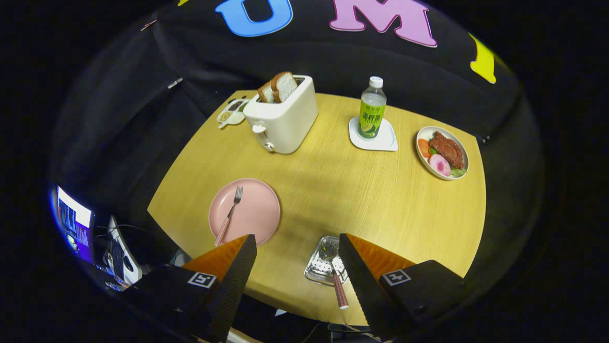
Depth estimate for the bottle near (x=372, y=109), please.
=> About 34.4 cm.
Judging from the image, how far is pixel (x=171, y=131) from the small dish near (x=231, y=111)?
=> Somewhere around 54.9 cm.
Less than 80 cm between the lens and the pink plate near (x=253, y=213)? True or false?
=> True.
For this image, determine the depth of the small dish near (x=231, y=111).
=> 64.6 cm.
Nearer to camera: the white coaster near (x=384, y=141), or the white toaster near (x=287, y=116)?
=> It looks like the white toaster is nearer.
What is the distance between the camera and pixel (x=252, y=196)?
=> Roughly 41.2 cm.
